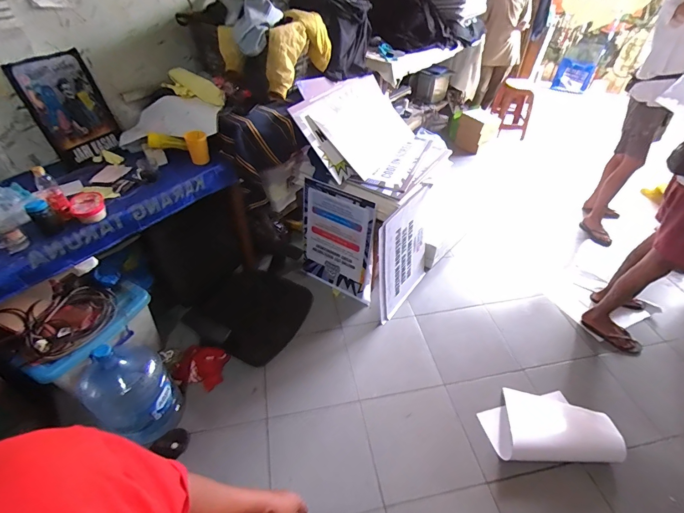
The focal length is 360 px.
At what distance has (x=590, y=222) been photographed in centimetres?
239.0

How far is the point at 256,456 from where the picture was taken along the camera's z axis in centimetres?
139.2

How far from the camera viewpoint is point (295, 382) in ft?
5.360

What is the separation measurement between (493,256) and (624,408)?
1.010 metres

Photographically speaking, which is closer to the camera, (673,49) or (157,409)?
(157,409)

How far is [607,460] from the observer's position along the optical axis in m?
1.370

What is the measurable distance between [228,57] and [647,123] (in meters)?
2.236

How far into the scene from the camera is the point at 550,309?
203.8cm

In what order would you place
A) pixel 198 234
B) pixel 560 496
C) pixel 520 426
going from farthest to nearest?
pixel 198 234 → pixel 520 426 → pixel 560 496

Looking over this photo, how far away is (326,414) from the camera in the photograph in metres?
1.525

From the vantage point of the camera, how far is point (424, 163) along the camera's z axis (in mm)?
1864

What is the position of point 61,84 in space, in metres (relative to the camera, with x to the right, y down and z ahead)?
(-1.053, -0.645, 1.353)

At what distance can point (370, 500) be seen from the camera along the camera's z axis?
4.283 feet

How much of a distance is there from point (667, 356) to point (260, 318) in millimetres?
1952

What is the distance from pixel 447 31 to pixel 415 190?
1.414m

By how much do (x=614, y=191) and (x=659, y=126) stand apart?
0.430 m

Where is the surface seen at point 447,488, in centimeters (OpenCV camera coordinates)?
(39.3, 86.0, 133.4)

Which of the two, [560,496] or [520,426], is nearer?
[560,496]

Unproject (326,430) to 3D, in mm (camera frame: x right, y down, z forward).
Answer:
(-65, 716, 1479)

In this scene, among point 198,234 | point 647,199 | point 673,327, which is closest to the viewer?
point 198,234

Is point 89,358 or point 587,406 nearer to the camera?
point 89,358

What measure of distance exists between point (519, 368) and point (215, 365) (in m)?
1.421

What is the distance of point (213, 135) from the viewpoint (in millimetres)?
1490
